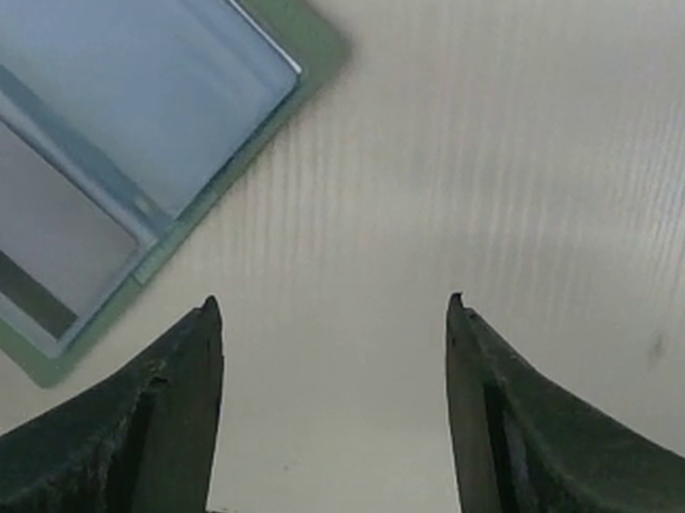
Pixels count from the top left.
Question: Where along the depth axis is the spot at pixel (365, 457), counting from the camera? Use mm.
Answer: The spot at pixel (365, 457) sits about 276 mm away.

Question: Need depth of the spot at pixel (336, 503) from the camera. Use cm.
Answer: Roughly 28.4 cm.

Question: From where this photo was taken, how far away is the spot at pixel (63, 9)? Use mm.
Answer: 245 mm.

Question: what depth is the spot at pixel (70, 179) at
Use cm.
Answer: Depth: 26.2 cm.

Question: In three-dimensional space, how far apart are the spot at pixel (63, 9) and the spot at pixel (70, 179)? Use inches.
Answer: Estimated: 2.1 in.

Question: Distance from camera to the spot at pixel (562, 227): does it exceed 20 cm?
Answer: Yes.

